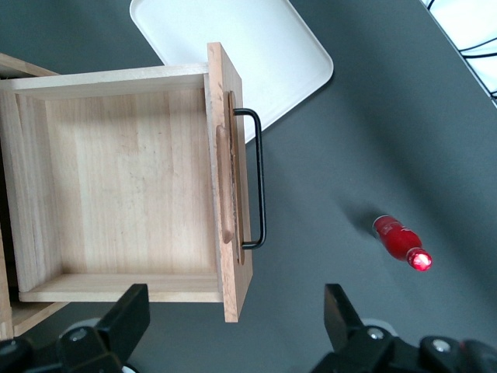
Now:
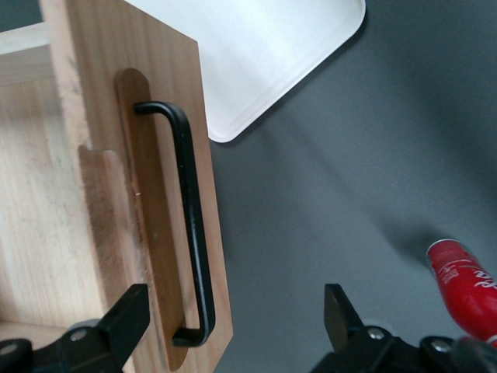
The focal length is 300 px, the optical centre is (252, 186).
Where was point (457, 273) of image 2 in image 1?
[391, 228]
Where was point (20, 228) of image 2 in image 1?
[101, 196]
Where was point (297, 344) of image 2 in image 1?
[282, 305]
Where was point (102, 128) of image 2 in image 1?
[226, 118]
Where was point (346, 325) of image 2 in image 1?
on the gripper
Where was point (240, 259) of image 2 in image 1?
hidden
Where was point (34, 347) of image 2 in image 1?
[113, 281]
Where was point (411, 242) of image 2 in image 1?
[362, 219]
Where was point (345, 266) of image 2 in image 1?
[319, 239]
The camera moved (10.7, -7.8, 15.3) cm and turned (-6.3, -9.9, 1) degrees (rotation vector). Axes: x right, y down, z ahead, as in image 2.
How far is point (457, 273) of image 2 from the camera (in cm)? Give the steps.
In image 1: (391, 228)
Lens distortion: small
Without the rotation = (391, 228) rotated by (6.3, 9.9, -1) degrees = (459, 194)
Parallax in y = 194 - 273 = -79 px
Pixels from centre = 194 - 186 = 8 px
Depth = (focal length · move down - pixels from centre · move ahead) / parallax = (300 · (-7.8) - 8 · 15.3) / (-79) = (-2340 - 122.4) / (-79) = -2462.4 / (-79) = 31.2 cm
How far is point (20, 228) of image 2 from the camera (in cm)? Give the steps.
In image 1: (101, 196)
Lens distortion: small
Without the rotation = (101, 196) rotated by (6.3, 9.9, -1) degrees = (161, 165)
Parallax in x = 161 - 20 = 141 px
Pixels from centre = 161 - 252 = -91 px
Depth = (focal length · move right - pixels from centre · move ahead) / parallax = (300 · 10.7 - (-91) · 15.3) / 141 = (3210 - (-1392.3)) / 141 = 4602.3 / 141 = 32.6 cm
